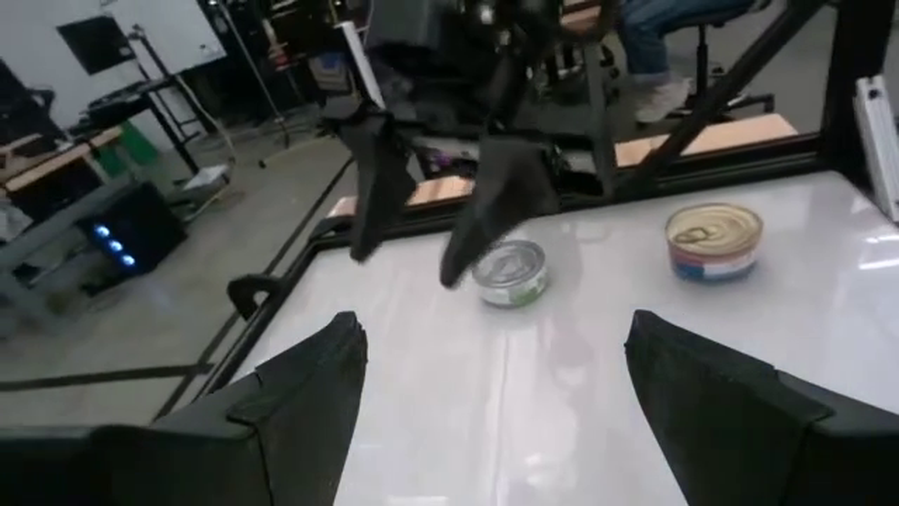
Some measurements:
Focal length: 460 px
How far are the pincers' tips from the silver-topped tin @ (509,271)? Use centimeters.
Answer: My estimate: 41.0 cm.
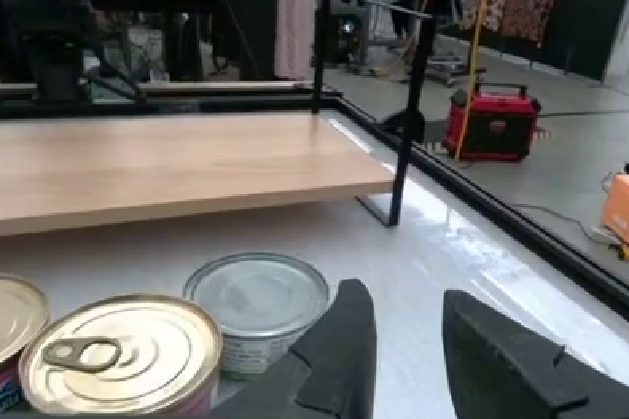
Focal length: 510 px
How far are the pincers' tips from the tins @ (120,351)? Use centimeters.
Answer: My estimate: 17.8 cm.
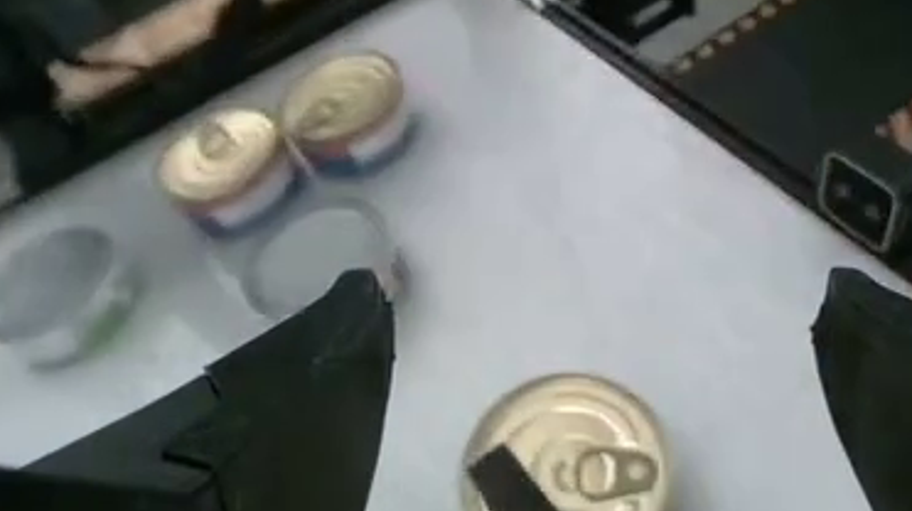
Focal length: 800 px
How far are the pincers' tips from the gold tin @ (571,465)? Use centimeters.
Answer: My estimate: 25.1 cm.
